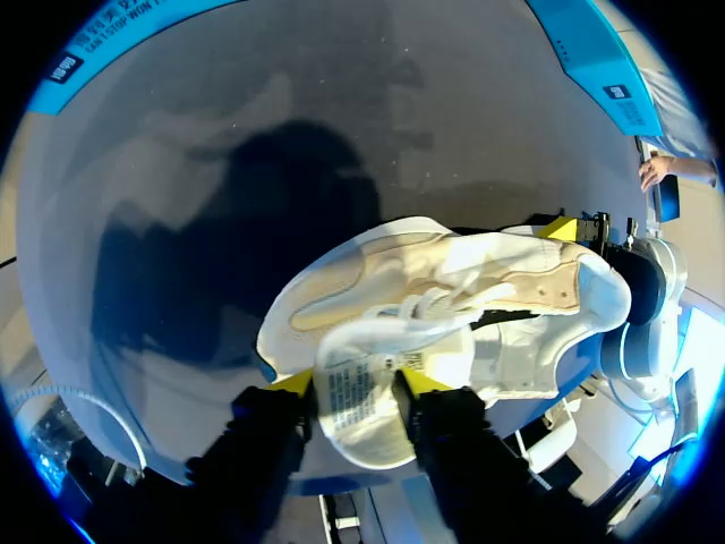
From the viewpoint of this photo, the point at [505, 138] is 16.8 cm away.
Measured from the camera, the point at [352, 100] is 14.0 cm away.
Between the point at [178, 402] and the point at [338, 151], the lens is nearest to the point at [338, 151].
From where the picture was taken, the point at [272, 107] is about 13.1 cm away.
Relative to the camera, the point at [206, 371] sits at a depth of 17.2 cm.
The estimated depth of the point at [375, 184] from the camera is 16.1 cm.
